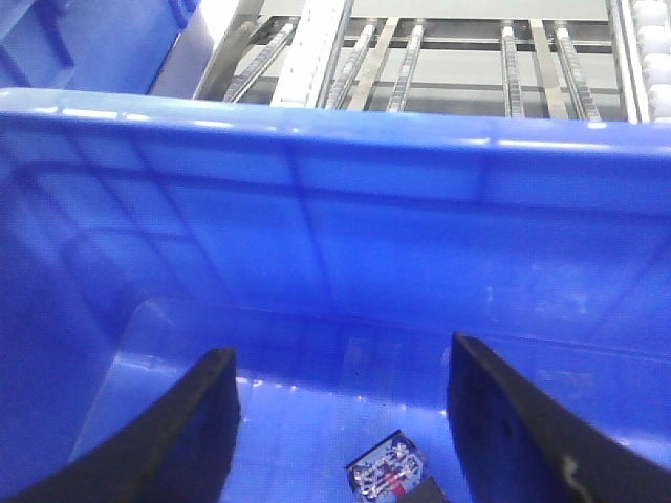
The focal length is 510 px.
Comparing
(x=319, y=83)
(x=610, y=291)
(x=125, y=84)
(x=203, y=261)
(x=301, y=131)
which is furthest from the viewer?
(x=319, y=83)

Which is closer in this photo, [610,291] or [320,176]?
[320,176]

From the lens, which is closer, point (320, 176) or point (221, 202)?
point (320, 176)

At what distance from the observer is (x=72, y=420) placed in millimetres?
286

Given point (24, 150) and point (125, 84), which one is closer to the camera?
point (24, 150)

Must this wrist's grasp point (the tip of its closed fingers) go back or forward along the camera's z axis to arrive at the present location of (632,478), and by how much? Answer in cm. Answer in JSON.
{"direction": "back", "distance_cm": 5.3}

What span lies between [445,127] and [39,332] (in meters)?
0.216

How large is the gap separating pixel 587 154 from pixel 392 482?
0.542ft

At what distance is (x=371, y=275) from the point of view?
25.6 centimetres

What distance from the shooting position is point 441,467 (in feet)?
0.868

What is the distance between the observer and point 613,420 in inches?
10.56

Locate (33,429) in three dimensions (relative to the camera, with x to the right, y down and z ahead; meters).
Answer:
(-0.148, 0.094, 0.258)

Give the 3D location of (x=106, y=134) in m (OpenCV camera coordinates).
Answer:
(-0.088, -0.041, 0.203)

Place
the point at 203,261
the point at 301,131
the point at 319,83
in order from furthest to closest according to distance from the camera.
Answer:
the point at 319,83, the point at 203,261, the point at 301,131

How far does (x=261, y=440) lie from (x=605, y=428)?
0.180 meters

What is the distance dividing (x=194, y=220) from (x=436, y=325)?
145 millimetres

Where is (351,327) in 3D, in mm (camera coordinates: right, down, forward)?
(12, 53, 309)

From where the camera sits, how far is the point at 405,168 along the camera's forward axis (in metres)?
0.185

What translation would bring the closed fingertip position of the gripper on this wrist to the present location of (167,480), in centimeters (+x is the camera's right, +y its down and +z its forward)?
(-2.6, 0.2, -4.3)

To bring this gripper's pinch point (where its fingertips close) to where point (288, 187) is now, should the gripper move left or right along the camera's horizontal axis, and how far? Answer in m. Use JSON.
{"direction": "left", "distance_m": 0.020}

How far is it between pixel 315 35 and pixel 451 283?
337 mm

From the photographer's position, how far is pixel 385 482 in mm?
239

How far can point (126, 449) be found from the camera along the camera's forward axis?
75 millimetres

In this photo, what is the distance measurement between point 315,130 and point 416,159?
0.037 meters

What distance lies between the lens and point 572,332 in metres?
0.271

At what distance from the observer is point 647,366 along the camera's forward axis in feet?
0.917

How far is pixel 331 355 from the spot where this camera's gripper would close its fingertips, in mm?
190
